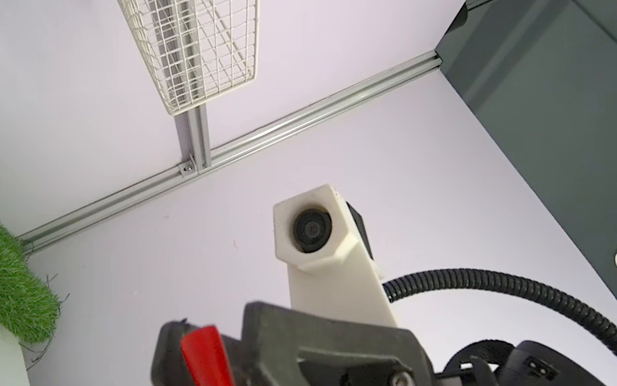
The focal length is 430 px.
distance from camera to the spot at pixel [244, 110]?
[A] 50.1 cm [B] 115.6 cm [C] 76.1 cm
[C] 76.1 cm
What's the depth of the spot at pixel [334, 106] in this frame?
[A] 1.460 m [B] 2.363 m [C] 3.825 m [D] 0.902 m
[D] 0.902 m
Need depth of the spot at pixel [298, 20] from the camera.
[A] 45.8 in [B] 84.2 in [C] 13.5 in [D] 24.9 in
[D] 24.9 in
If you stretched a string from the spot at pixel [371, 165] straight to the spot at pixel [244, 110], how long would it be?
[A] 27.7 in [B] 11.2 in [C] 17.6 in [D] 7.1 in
[B] 11.2 in
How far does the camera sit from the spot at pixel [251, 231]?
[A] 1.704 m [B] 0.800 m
[B] 0.800 m
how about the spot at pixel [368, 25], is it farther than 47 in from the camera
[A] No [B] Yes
[A] No
